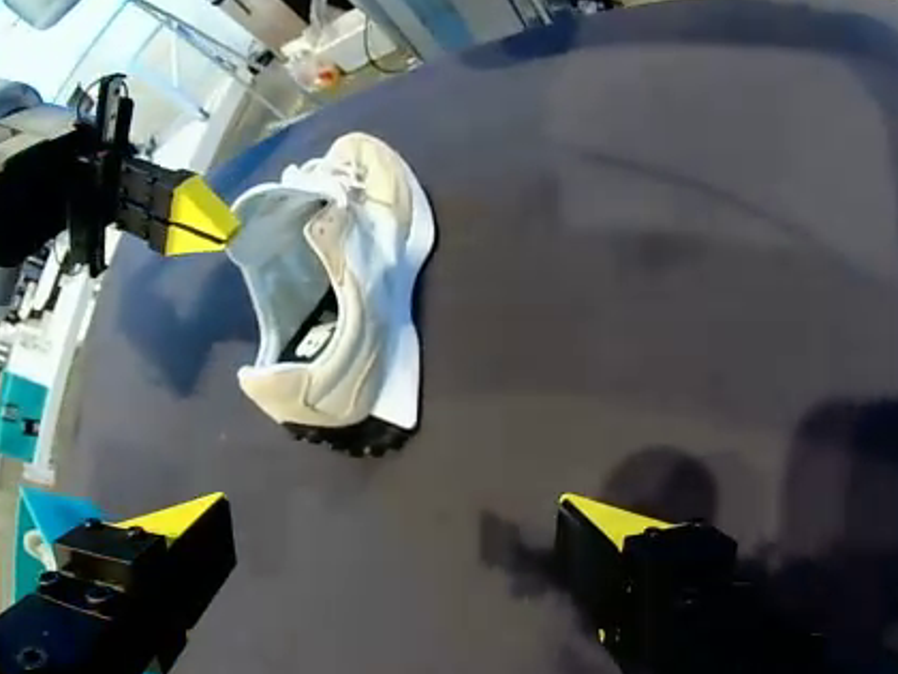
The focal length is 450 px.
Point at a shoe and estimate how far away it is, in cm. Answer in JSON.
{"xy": [330, 247], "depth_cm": 28.9}
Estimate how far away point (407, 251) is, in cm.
34.7
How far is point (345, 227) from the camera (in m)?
0.301
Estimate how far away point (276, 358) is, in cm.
32.4
